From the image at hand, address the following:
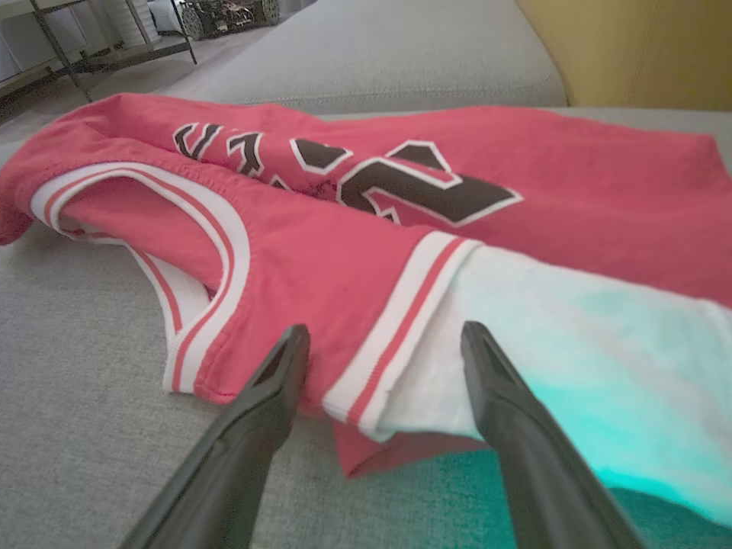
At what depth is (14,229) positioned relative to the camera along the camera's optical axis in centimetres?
20.8

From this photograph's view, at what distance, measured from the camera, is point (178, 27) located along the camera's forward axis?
2.966 m

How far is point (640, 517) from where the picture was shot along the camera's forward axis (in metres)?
0.093

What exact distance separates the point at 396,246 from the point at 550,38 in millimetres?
718

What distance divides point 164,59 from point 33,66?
2.209 feet

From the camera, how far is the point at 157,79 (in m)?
2.100

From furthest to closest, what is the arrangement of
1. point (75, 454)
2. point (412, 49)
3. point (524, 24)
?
point (524, 24) > point (412, 49) > point (75, 454)

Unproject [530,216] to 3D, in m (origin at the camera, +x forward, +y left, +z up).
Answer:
(0.148, -0.065, 0.023)

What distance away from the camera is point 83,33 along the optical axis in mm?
2590

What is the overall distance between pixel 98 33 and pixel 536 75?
11.063 feet

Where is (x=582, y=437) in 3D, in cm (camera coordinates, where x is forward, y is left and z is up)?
(9.2, -5.7, -4.2)

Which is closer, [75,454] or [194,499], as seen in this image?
[194,499]

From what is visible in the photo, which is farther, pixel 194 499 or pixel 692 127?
pixel 692 127

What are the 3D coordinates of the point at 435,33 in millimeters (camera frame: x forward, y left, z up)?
(586, -104, 362)

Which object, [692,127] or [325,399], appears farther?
[692,127]

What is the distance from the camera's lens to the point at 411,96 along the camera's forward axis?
1.652ft

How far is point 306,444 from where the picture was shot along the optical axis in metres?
0.121

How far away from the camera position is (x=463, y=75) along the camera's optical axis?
501 millimetres

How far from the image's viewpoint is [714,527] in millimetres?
89

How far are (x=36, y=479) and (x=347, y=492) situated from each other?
112 millimetres

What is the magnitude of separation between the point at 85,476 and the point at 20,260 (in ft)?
0.539

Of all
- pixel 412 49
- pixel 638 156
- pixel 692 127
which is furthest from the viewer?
pixel 412 49
